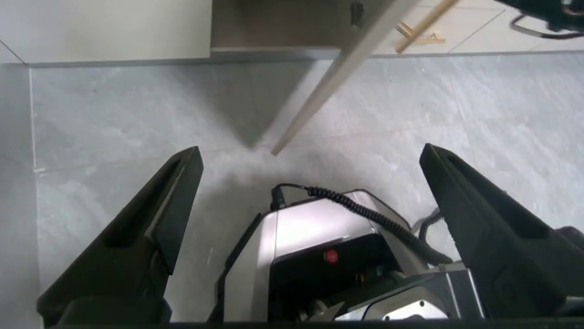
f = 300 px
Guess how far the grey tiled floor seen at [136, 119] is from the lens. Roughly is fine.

About 82 cm.

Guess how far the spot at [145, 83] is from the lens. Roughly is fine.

About 84 cm.

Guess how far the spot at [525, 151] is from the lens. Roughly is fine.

About 126 cm.

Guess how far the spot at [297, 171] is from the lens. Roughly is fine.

About 93 cm.

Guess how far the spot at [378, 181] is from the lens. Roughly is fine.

About 101 cm.

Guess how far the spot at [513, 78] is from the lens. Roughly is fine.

About 133 cm.

